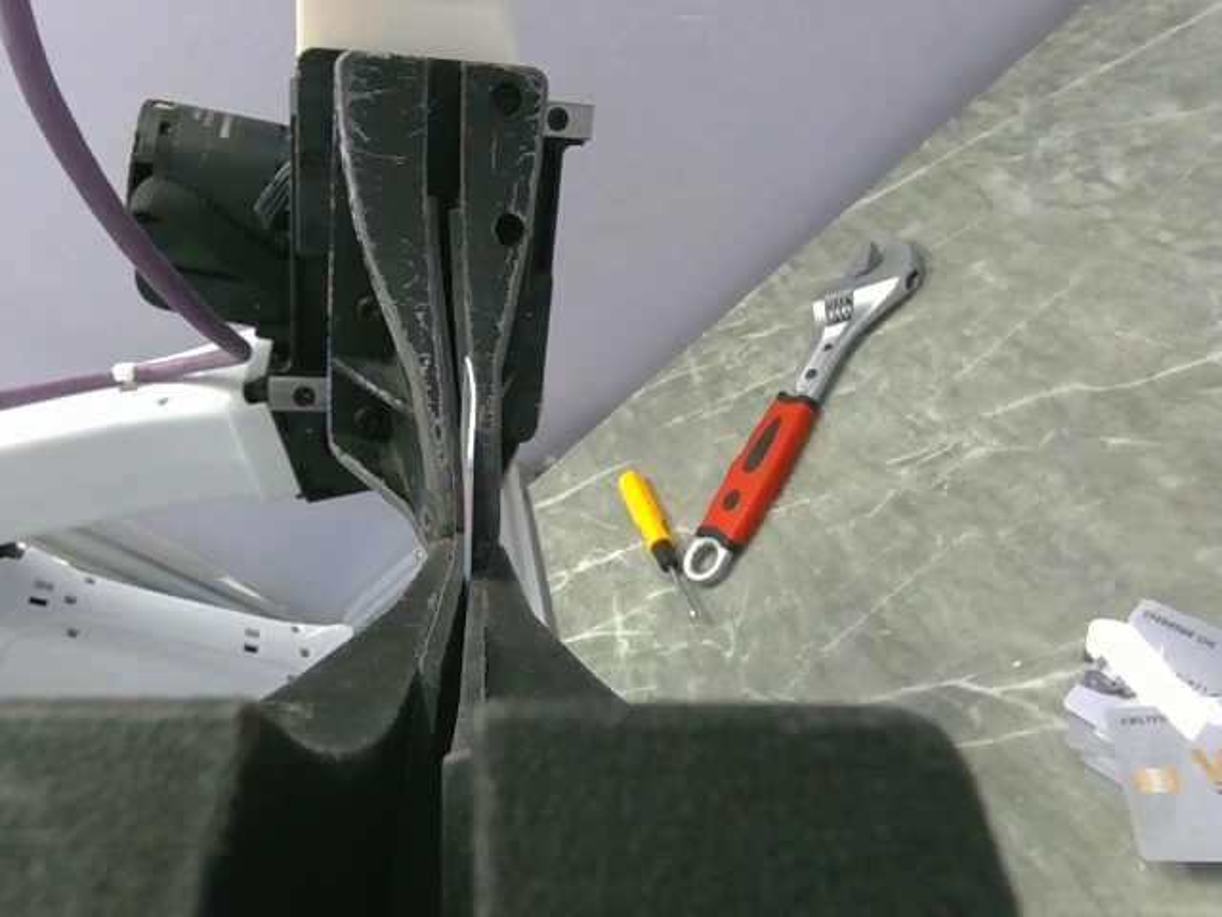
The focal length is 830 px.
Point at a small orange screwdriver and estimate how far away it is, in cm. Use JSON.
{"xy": [632, 486], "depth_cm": 59.5}
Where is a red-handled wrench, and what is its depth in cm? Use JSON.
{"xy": [884, 272], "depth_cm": 52.0}
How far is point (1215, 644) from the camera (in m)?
0.300
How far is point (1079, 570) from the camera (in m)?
0.362
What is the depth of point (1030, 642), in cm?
36.3
